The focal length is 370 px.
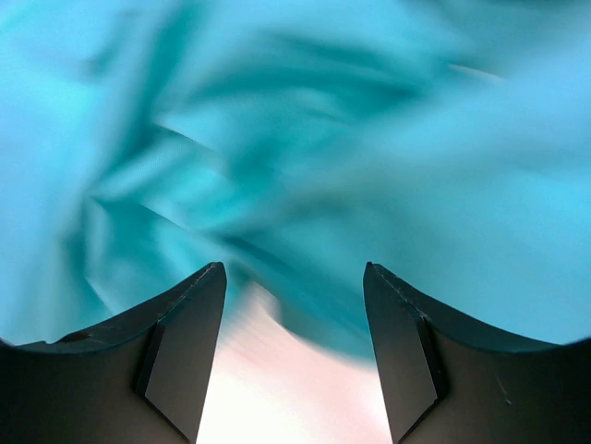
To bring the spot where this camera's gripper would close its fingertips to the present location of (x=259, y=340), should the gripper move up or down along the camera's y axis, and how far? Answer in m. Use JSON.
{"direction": "down", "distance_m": 0.053}

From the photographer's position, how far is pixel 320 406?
22.3cm

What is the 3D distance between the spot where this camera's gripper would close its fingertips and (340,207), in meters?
0.06

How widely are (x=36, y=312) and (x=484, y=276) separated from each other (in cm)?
27.1

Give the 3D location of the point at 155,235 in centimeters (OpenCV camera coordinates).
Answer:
(-7.9, 0.9, 21.1)

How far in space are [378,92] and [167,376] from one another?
154 mm

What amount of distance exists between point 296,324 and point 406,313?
0.421ft

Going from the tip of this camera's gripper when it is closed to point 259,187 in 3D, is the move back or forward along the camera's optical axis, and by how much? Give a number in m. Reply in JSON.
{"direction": "forward", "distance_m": 0.046}

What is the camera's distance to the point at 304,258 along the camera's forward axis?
20.1cm

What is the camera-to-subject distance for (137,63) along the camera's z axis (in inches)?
7.63

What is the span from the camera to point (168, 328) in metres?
0.09

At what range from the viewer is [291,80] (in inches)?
7.20

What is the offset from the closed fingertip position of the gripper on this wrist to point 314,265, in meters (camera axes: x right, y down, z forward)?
(0.012, 0.004, 0.052)

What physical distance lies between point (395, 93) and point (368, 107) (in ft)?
0.05

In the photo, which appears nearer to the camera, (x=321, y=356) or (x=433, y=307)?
(x=433, y=307)

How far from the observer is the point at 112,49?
19.6 cm

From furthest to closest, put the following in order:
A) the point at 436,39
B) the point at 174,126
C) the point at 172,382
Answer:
the point at 174,126
the point at 436,39
the point at 172,382

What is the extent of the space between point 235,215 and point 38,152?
13.5cm

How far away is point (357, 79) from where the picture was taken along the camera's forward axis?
0.580 ft

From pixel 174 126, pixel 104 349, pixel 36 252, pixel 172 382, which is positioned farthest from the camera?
pixel 36 252

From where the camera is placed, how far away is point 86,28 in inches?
7.79

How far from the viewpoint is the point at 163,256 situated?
21.0cm

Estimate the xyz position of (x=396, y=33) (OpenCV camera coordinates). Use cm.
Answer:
(4.9, -8.7, 16.8)

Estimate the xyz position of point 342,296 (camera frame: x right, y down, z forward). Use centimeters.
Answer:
(2.8, 4.2, 20.1)

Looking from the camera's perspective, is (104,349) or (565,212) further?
(565,212)

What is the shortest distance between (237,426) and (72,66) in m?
0.24
